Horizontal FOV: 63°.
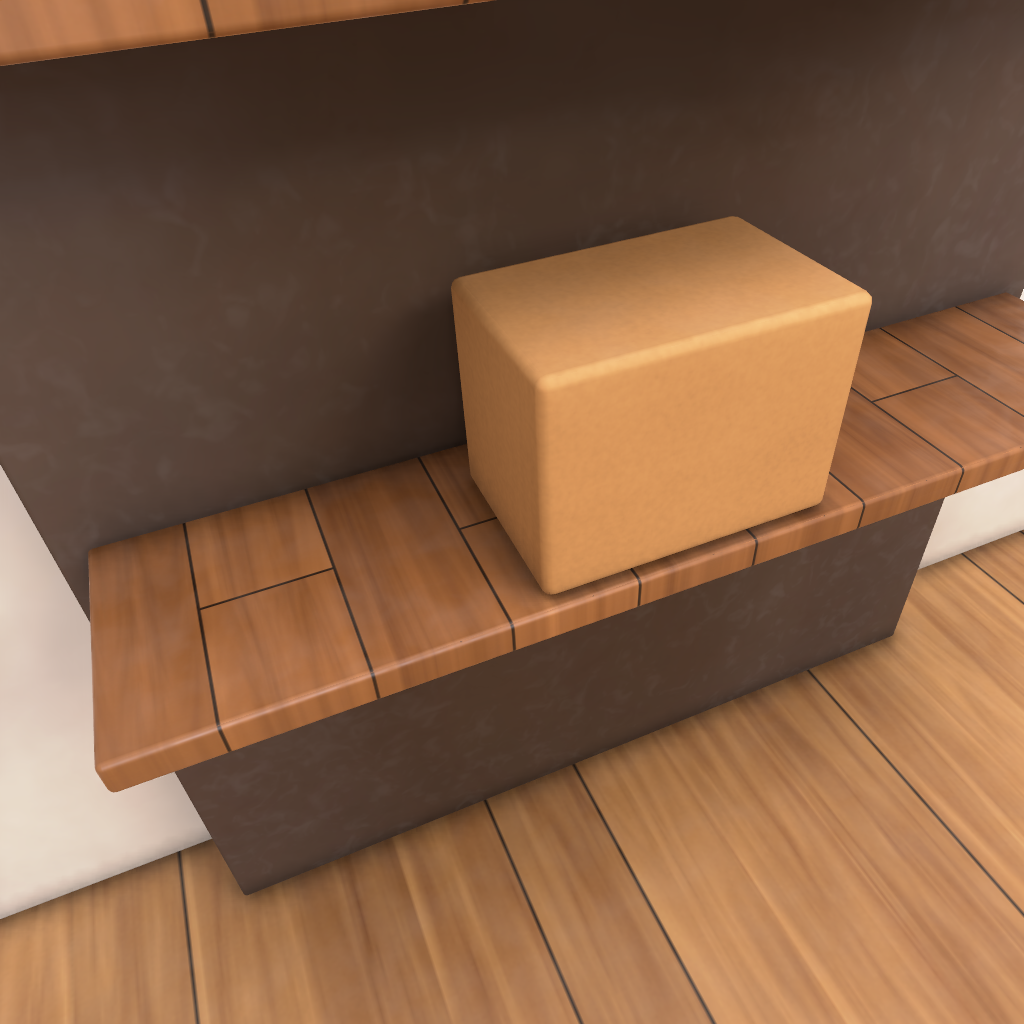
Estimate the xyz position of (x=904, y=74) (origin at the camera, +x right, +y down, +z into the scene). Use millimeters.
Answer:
(324, -362, 686)

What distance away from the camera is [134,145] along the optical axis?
1.651 feet

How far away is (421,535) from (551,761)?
576 mm

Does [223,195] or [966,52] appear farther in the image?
[966,52]

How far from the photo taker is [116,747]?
0.51 metres

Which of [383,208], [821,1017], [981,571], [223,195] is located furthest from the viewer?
[981,571]

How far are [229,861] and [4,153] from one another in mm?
786

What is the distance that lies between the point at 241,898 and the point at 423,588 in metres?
0.65

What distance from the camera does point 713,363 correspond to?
0.51 meters

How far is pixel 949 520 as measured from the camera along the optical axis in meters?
1.33

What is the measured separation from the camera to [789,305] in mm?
526

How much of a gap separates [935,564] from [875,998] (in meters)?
0.73

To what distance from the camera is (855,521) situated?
2.168 ft

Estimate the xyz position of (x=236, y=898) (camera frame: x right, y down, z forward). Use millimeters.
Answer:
(-340, 477, 1025)

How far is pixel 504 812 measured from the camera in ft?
3.59

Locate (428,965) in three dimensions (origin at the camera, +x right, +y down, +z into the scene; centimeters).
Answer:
(-9.6, 52.2, 95.5)

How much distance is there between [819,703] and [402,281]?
0.90 meters

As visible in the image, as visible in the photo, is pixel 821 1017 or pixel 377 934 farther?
pixel 377 934

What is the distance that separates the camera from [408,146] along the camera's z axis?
56.6cm

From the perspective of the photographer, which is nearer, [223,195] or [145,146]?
[145,146]

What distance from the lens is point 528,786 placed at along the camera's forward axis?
1.12 meters

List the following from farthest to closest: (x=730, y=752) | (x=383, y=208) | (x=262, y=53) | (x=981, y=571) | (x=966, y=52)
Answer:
(x=981, y=571) > (x=730, y=752) > (x=966, y=52) > (x=383, y=208) > (x=262, y=53)

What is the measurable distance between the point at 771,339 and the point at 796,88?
0.887 feet
